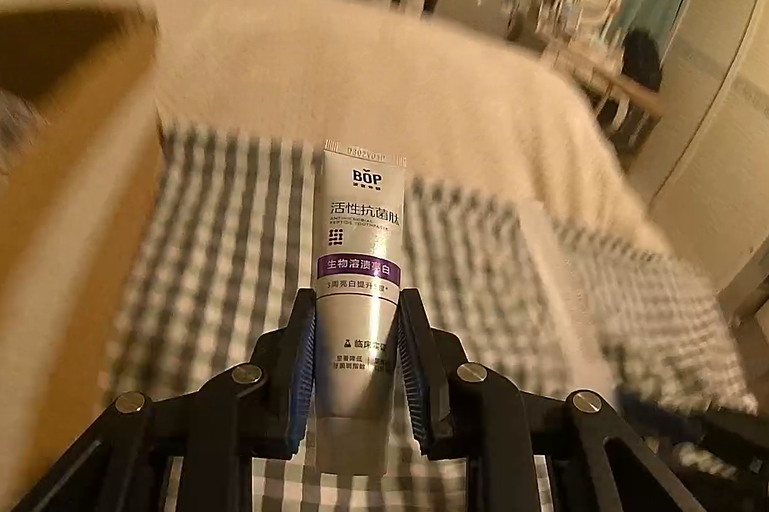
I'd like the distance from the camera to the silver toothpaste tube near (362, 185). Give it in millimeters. Its depth is about 118mm.
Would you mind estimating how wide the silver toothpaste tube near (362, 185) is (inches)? About 0.9in across.
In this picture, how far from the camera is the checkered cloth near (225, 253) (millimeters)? Close to 242mm.
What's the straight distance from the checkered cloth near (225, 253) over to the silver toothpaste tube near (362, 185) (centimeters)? Estimated: 15.8cm.
